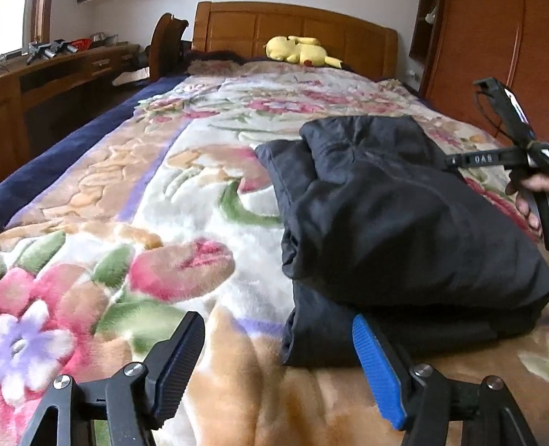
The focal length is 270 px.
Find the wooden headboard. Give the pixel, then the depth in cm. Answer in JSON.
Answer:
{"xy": [294, 24], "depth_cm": 139.9}

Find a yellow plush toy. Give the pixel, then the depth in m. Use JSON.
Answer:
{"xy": [300, 50], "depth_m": 1.358}

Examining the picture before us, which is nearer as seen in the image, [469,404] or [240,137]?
[469,404]

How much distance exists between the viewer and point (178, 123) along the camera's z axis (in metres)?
0.483

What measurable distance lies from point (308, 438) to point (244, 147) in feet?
1.228

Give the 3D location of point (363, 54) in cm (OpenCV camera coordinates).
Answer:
(60.3, -119.1, 151.5)

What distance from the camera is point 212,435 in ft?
0.289

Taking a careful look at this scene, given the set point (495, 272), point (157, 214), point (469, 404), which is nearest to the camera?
point (469, 404)

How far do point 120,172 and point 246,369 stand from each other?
0.305 metres

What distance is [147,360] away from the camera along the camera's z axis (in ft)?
0.236

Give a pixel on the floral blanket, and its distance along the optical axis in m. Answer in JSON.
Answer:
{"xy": [121, 228], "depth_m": 0.218}

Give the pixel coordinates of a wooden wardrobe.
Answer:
(545, 68)

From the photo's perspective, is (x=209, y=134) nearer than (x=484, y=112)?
Yes

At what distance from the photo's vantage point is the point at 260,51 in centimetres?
146.1

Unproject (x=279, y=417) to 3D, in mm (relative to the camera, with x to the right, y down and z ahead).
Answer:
(2, 86, 96)

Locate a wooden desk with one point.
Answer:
[47,85]

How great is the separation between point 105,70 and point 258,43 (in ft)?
3.088

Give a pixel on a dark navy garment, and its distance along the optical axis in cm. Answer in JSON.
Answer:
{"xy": [393, 228], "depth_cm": 10.7}

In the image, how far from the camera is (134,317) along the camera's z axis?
5.53 inches

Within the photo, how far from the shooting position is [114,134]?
0.423 meters

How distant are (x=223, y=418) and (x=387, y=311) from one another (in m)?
0.098

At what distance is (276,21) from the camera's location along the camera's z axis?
1.378m

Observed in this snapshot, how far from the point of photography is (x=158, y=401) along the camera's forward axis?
0.188ft
